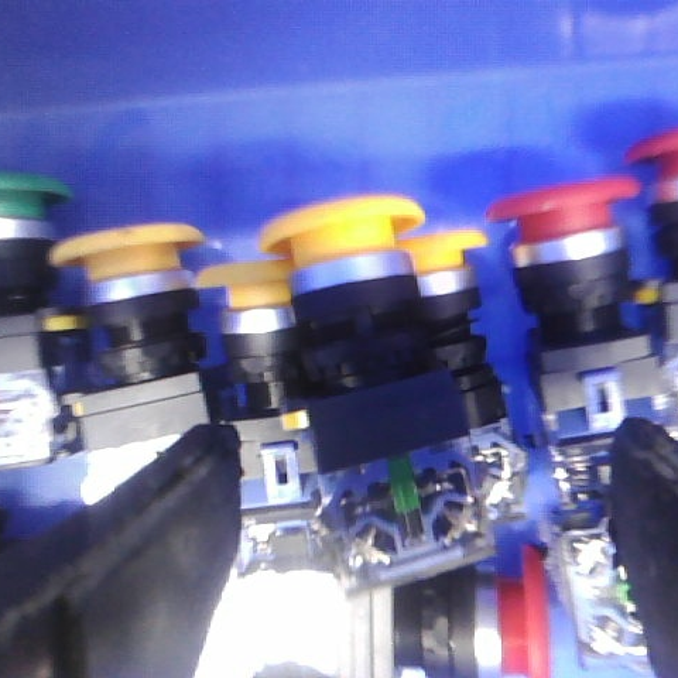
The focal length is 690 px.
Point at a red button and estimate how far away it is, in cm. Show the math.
Location: (560, 211)
Edge pixels: (560, 186), (570, 234)
Size in the image = √((570 − 560)² + (234 − 186)²) = 49 px
True size ≈ 1.2 cm
Depth = focal length × true size / size in the image = 690 × 1.2 / 49 = 16.9 cm
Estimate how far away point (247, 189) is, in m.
0.20
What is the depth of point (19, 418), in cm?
17.8
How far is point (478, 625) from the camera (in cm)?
17.1
